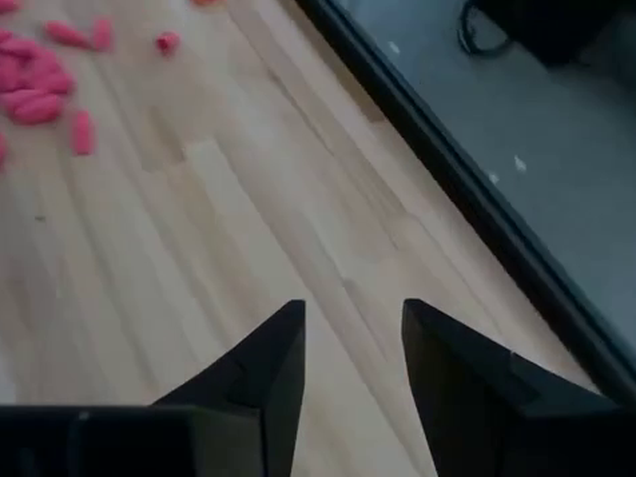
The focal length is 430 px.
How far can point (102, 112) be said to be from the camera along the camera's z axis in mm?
271

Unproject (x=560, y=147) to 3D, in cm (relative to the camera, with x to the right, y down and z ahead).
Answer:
(100.9, -37.8, 180.1)

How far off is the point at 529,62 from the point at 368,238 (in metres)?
2.22

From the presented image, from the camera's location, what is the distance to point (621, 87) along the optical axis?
7.189 ft

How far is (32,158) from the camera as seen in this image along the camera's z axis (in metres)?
0.24

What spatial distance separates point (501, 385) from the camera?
64 millimetres

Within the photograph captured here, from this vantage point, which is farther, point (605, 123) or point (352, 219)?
point (605, 123)

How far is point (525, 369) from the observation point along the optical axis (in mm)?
69

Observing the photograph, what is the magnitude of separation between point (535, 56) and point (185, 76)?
2249mm

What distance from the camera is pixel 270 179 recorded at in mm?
279

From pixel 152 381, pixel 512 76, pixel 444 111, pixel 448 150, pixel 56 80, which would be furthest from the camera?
pixel 512 76

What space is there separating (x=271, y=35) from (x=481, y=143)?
149.7 centimetres

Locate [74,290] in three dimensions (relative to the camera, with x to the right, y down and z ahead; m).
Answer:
(-0.120, 0.026, 0.212)

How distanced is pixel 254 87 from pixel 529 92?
6.494 ft

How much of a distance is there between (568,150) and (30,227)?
79.46 inches

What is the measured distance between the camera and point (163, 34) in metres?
0.31

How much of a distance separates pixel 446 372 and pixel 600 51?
2837mm

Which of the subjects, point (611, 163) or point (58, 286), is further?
point (611, 163)

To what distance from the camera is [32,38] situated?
286 millimetres

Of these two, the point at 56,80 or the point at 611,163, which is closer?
the point at 56,80

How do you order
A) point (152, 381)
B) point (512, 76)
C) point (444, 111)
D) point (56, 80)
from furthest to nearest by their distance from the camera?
1. point (512, 76)
2. point (444, 111)
3. point (56, 80)
4. point (152, 381)

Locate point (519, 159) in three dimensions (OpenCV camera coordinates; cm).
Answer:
(78.3, -30.7, 169.1)

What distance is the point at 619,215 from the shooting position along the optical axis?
5.540 feet
